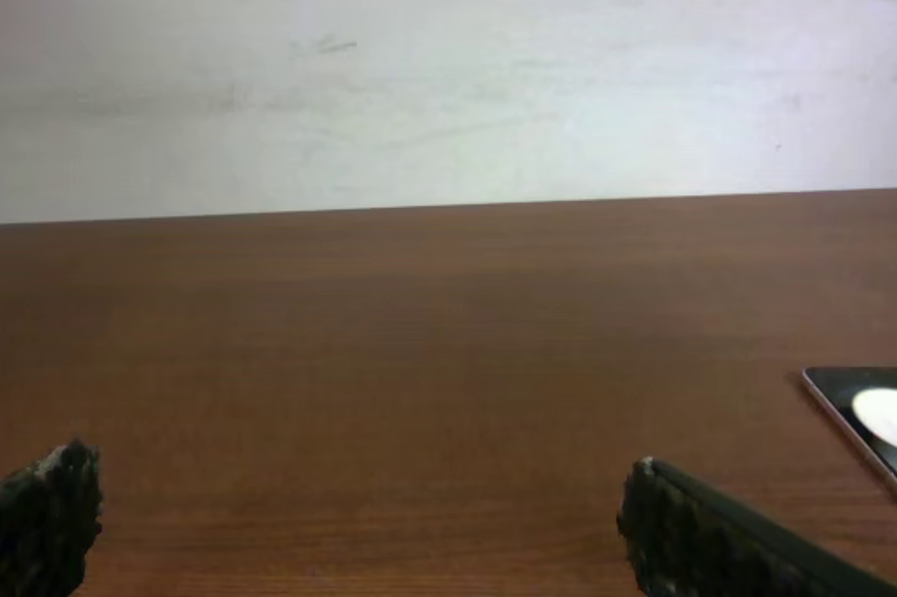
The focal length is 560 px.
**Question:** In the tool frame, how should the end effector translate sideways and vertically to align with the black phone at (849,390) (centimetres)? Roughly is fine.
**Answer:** To center the black phone at (849,390) on the tool axis, the gripper moves 29 centimetres right and 13 centimetres down.

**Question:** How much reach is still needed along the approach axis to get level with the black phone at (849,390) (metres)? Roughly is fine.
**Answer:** Close to 0.21 metres.

